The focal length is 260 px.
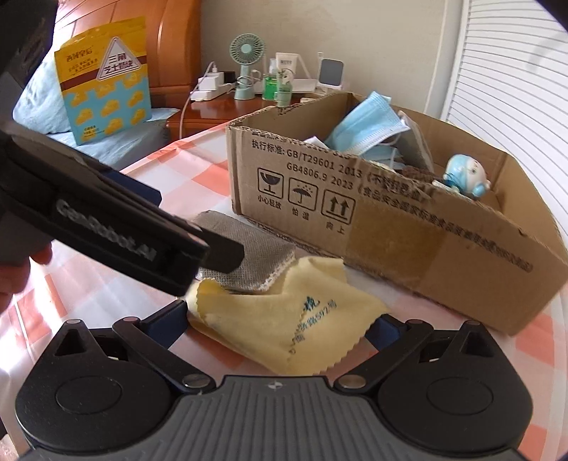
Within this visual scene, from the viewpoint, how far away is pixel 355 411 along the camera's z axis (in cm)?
4.6

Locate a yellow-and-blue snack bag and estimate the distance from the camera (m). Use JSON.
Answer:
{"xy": [102, 81], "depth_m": 0.465}

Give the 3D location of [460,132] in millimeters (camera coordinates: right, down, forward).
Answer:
(243, -146, 260)

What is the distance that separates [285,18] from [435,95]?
58.3cm

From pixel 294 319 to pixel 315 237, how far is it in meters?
0.071

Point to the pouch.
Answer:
[249,251]

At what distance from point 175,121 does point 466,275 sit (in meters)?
0.665

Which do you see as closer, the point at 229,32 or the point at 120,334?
the point at 120,334

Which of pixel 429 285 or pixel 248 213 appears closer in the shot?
pixel 429 285

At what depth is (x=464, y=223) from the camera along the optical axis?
11.3cm

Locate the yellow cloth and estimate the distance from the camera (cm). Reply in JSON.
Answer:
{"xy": [284, 315], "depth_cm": 12.7}

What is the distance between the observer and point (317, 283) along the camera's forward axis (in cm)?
13.7

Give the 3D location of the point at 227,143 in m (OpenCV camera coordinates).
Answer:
(-0.032, -0.069, 0.172)

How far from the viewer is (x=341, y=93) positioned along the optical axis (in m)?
0.300

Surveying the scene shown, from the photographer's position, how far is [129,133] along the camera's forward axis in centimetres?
57.0

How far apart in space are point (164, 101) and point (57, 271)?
2.465 ft

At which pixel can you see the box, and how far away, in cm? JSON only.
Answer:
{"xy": [408, 244], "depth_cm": 14.1}

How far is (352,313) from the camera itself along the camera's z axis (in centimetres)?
12.3

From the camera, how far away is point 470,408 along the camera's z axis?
0.124 ft

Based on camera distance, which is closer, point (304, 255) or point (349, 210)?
point (349, 210)

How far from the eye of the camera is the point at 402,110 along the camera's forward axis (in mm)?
291
